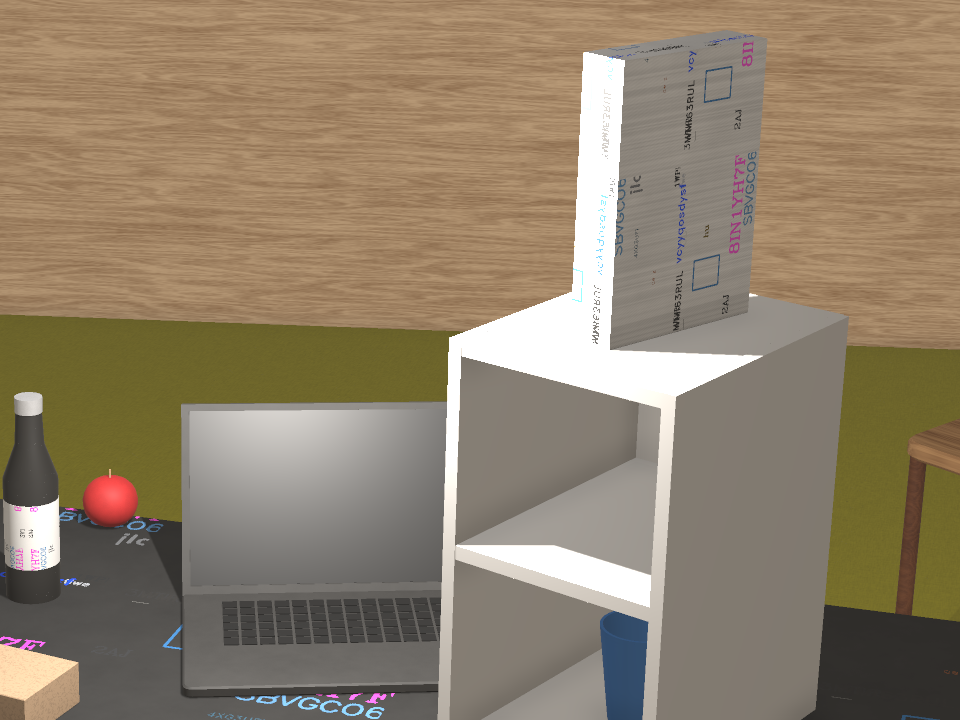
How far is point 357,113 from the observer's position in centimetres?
581.0

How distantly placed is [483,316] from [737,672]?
3.719 metres

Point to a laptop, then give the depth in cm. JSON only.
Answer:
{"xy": [312, 547], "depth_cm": 265.7}

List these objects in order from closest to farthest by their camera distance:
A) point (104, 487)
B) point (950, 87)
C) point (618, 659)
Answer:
1. point (618, 659)
2. point (104, 487)
3. point (950, 87)

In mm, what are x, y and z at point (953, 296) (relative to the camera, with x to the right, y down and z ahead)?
(1176, -158, 5927)

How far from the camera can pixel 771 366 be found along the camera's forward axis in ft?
7.212

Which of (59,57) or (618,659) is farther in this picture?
(59,57)

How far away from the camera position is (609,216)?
2.148 m

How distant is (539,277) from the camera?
5.931 meters

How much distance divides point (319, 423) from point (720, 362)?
2.179 ft

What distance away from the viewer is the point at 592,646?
2.511 metres

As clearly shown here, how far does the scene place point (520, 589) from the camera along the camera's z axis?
2.370 metres

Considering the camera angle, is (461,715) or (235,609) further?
(235,609)

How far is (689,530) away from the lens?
213.7cm

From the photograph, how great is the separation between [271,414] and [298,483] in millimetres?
84

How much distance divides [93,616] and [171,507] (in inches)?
87.10

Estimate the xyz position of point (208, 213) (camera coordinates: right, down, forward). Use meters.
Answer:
(-0.671, -0.362, 5.895)

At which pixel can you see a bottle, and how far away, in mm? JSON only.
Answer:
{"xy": [31, 510], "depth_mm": 2587}

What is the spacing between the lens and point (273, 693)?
2.425 metres
